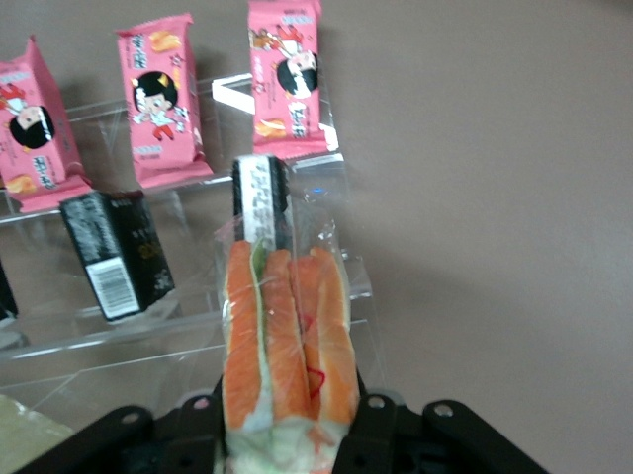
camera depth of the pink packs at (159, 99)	27.7 cm
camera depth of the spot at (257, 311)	13.0 cm
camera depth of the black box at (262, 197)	20.7 cm
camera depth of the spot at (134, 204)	23.8 cm
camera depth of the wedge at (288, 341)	12.2 cm
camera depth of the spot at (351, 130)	34.1 cm
